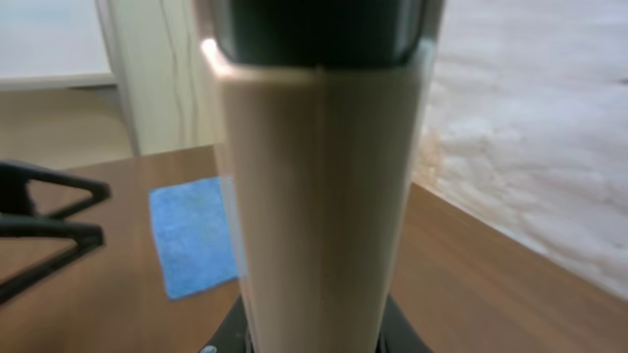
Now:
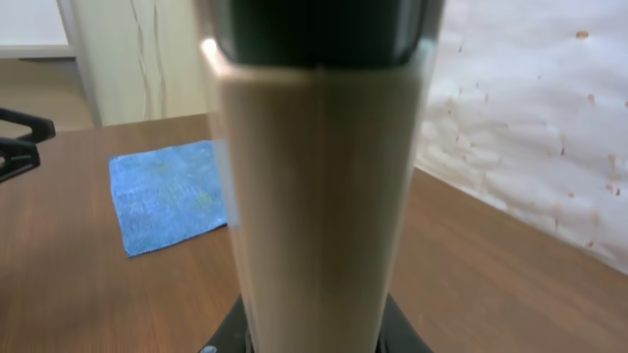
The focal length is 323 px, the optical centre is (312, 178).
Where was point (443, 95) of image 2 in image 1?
[476, 133]
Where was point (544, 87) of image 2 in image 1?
[585, 132]
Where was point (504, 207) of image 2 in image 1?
[543, 251]
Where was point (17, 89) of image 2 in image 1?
[65, 116]
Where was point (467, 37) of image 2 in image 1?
[501, 77]
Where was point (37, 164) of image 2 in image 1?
[101, 242]
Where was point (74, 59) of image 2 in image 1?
[115, 86]
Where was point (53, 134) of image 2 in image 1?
[108, 196]
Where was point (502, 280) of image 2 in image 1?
[544, 338]
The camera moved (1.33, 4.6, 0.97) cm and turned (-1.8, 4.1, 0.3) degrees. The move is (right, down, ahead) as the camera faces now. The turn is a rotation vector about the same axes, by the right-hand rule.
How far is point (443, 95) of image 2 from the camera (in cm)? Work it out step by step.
Match in image 1: (476, 133)
Lens distortion: small
Without the rotation = (476, 133) rotated by (1.8, -4.1, -0.3) degrees = (448, 123)
Shift in y = 123 − 95 = 28 px
Pixels from centre = 123 − 178 = -55 px
Depth = (focal length × move down − pixels from centre × move ahead) / shift = (323 × 4.6 − (-55) × 0.97) / 28 = (1485.8 − (-53.35)) / 28 = 1539.15 / 28 = 55.0 cm
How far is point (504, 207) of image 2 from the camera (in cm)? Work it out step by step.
Match in image 1: (543, 251)
Lens distortion: small
Without the rotation = (543, 251) rotated by (1.8, -4.1, -0.3) degrees = (509, 236)
Shift in y = 236 − 207 = 29 px
Pixels from centre = 236 − 178 = 58 px
Depth = (focal length × move down − pixels from centre × move ahead) / shift = (323 × 4.6 − 58 × 0.97) / 29 = (1485.8 − 56.26) / 29 = 1429.54 / 29 = 49.3 cm
